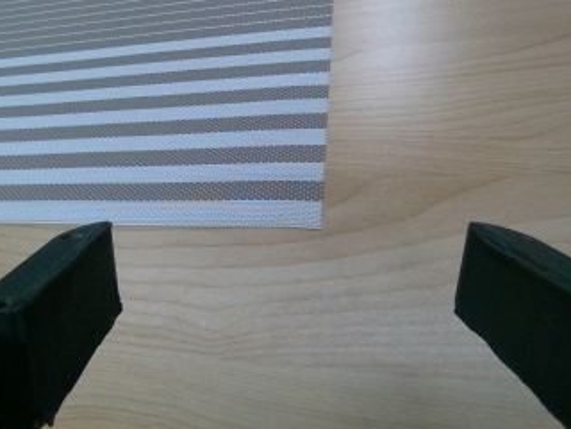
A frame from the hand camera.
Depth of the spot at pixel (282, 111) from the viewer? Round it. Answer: 22 cm.
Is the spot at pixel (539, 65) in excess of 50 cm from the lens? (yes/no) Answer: No.
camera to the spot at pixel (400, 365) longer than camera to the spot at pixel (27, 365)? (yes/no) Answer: Yes.
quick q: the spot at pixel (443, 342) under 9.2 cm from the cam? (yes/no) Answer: No.
